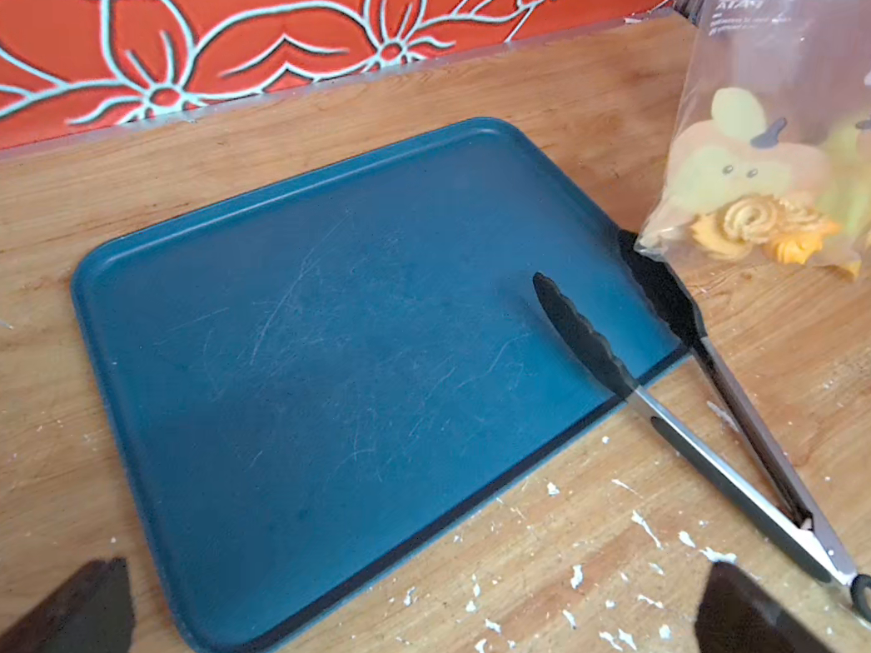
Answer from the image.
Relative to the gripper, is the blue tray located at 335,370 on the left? yes
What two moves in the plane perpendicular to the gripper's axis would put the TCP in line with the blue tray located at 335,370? 2.0in left, 4.9in down.
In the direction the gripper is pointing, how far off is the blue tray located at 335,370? 9.0in forward.
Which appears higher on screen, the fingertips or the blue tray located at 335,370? The blue tray located at 335,370.
